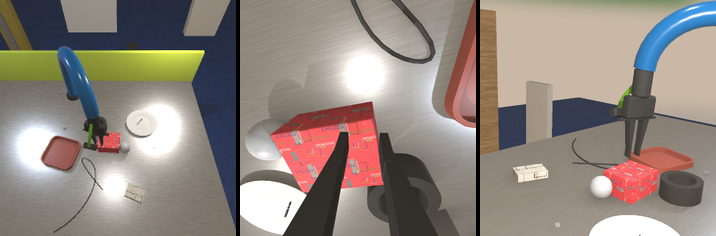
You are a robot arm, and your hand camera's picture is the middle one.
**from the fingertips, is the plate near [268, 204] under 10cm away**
no

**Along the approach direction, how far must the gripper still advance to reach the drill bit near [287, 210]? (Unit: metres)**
0.065m

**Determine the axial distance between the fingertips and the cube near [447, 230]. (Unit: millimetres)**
28mm

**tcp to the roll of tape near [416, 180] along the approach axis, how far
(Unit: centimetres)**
2.4cm

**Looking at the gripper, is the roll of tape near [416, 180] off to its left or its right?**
right

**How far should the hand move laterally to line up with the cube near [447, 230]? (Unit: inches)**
6.0in to the right

